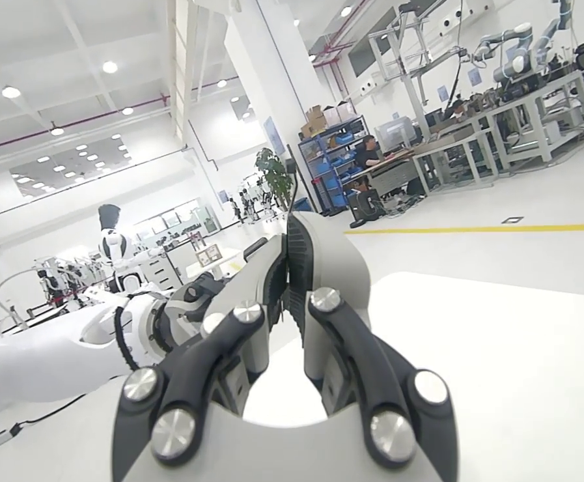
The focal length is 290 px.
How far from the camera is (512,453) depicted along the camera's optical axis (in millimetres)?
338

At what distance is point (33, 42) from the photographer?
4.418 metres

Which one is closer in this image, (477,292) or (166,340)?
(166,340)

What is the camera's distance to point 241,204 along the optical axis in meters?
6.905

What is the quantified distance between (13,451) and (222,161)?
5885 millimetres

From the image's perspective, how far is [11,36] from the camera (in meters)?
4.183

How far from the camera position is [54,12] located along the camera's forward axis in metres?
4.170

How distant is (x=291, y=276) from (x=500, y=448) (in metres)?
0.399

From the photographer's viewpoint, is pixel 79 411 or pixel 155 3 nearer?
pixel 79 411

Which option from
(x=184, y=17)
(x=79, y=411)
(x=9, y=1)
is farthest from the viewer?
(x=184, y=17)

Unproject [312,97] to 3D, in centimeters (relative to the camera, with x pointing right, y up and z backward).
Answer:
(33.2, 235.5, -463.2)

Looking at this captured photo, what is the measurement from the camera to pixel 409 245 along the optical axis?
2.800 metres

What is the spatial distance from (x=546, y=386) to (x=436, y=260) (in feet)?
6.897

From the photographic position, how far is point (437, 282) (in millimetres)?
716

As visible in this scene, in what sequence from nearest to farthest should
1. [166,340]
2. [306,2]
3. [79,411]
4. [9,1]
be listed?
[166,340]
[79,411]
[9,1]
[306,2]

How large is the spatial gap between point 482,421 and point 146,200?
7.546m

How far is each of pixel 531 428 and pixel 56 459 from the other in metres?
2.786

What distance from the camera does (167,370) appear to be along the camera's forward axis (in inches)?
3.03

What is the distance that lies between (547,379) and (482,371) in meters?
0.073

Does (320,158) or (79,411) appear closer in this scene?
(79,411)

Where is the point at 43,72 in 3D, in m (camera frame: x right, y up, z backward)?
(-4.453, 3.025, -4.995)

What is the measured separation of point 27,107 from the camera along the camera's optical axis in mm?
5454

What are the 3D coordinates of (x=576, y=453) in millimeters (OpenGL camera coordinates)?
(293, -218, -314)
